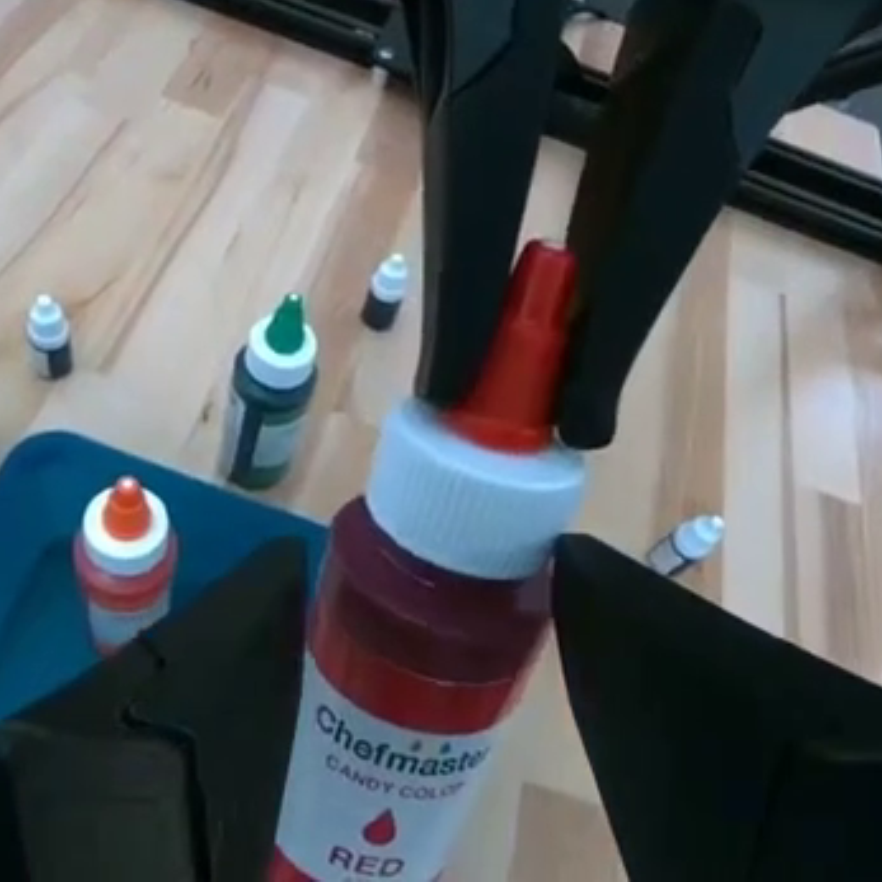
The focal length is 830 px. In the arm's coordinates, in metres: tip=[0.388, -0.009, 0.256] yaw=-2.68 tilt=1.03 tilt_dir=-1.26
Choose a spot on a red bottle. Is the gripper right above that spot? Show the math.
Red bottle: pixel (418, 667)
Spot straight below the gripper: (437, 575)
Offset right in the picture ≈ -0.003 m
Offset up in the picture ≈ -0.012 m
Picture right, in the arm's axes = (cos(yaw), sin(yaw)) = (cos(-2.68), sin(-2.68)) = (-0.895, -0.445)
Picture up, in the arm's axes = (-sin(yaw), cos(yaw)) = (0.445, -0.895)
Move = offset right * picture right + offset up * picture up = -0.003 * (-0.895, -0.445) + (-0.012) * (0.445, -0.895) = (-0.003, 0.012) m
New position = tip + move = (0.388, -0.009) + (-0.003, 0.012) = (0.385, 0.003) m
Distance to move = sqrt((-0.003)^2 + 0.012^2) = 0.012 m
Lined up (within 0.02 m)? 0.012 < 0.02, so yes
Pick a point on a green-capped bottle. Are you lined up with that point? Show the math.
Green-capped bottle: pixel (268, 392)
Spot straight below the gripper: (437, 575)
Offset right in the picture ≈ -0.009 m
Offset up in the picture ≈ 0.165 m
Picture right, in the arm's axes = (cos(yaw), sin(yaw)) = (cos(-2.68), sin(-2.68)) = (-0.895, -0.445)
Picture up, in the arm's axes = (-sin(yaw), cos(yaw)) = (0.445, -0.895)
Move = offset right * picture right + offset up * picture up = -0.009 * (-0.895, -0.445) + 0.165 * (0.445, -0.895) = (0.081, -0.144) m
New position = tip + move = (0.388, -0.009) + (0.081, -0.144) = (0.469, -0.153) m
Distance to move = sqrt(0.081^2 + (-0.144)^2) = 0.165 m
Lined up (within 0.02 m)? 0.165 >= 0.02, so no
